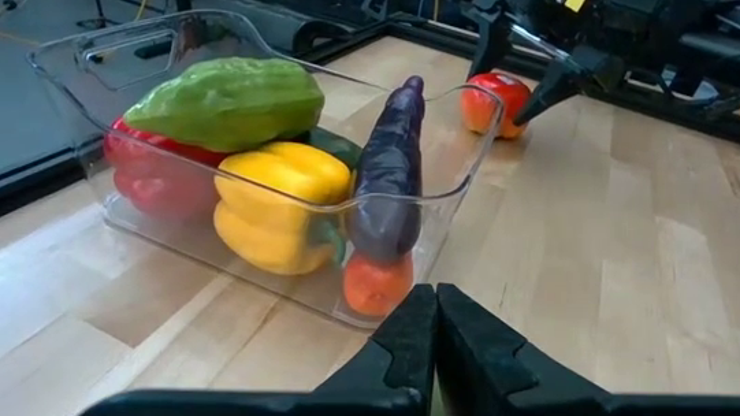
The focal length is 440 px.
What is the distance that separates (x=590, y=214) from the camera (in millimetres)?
399

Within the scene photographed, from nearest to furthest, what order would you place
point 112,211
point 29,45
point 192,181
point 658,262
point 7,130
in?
1. point 192,181
2. point 112,211
3. point 658,262
4. point 7,130
5. point 29,45

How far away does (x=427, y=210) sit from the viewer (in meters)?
0.233

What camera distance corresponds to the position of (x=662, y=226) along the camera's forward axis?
0.398 metres

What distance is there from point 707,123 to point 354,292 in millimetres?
643

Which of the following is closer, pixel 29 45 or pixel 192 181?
pixel 192 181

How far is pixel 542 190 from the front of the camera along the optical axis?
1.382 ft

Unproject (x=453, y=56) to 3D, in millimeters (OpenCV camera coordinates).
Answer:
(136, -244, 720)

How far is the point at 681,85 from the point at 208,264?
1.021 m

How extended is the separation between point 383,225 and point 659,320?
22.6cm

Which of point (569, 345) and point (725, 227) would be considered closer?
point (569, 345)

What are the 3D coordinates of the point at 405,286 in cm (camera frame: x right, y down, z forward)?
(2.0, 4.5, 25.0)

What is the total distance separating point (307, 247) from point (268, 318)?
0.052 meters

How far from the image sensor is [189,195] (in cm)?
25.3

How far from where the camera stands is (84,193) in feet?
1.073

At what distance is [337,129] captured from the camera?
0.463 metres

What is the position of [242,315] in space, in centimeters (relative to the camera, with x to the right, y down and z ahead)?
(-7.4, 6.3, 25.9)

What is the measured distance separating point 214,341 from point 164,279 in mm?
58

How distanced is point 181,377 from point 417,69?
0.542 meters

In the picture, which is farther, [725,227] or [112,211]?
[725,227]

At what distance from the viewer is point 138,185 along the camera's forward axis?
0.270 meters

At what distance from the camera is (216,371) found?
229mm

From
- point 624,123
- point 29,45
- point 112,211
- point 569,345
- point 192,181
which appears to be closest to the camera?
point 192,181
